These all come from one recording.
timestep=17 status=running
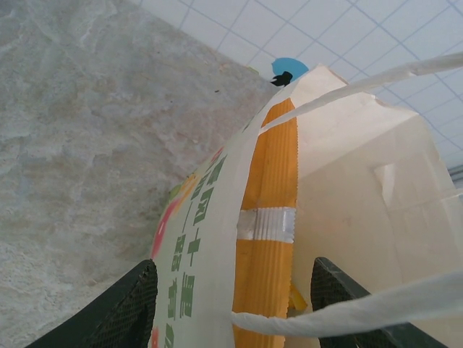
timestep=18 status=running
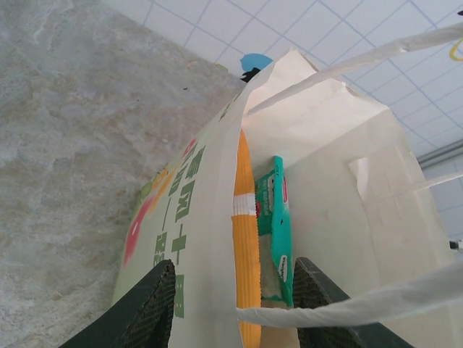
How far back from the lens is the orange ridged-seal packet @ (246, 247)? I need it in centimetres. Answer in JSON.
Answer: {"answer_cm": 15.9}
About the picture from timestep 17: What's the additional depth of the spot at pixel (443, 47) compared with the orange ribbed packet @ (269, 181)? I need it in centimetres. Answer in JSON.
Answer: {"answer_cm": 37.7}
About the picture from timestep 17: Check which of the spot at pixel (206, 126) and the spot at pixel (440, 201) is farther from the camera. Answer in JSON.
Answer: {"answer": "spot at pixel (206, 126)"}
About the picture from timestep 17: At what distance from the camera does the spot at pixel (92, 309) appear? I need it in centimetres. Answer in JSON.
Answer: {"answer_cm": 6.3}
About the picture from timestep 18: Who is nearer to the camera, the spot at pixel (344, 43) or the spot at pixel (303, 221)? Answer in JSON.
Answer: {"answer": "spot at pixel (303, 221)"}
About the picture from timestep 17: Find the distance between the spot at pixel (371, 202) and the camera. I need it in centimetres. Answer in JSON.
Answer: {"answer_cm": 23.0}
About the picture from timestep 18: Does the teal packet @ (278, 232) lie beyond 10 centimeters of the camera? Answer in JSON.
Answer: {"answer": true}
